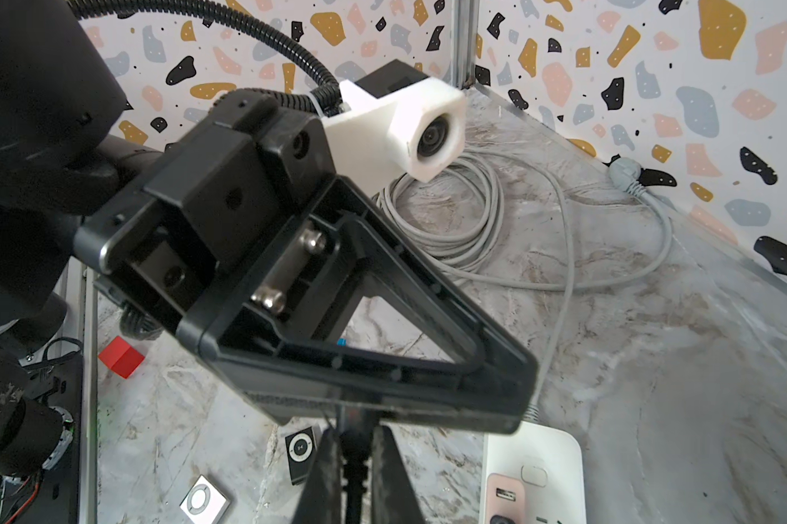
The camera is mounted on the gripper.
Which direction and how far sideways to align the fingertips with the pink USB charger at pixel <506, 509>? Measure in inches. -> 3.9 in to the right
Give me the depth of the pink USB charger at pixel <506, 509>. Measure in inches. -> Approx. 9.9 in
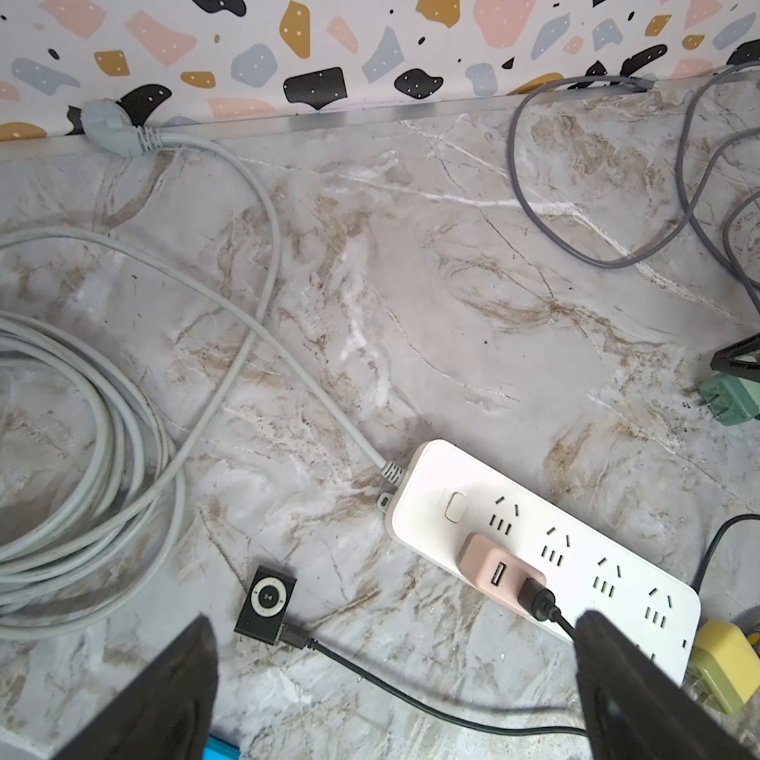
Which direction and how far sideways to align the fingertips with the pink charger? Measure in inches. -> 2.4 in to the right
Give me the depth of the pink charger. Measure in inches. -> Approx. 9.7 in
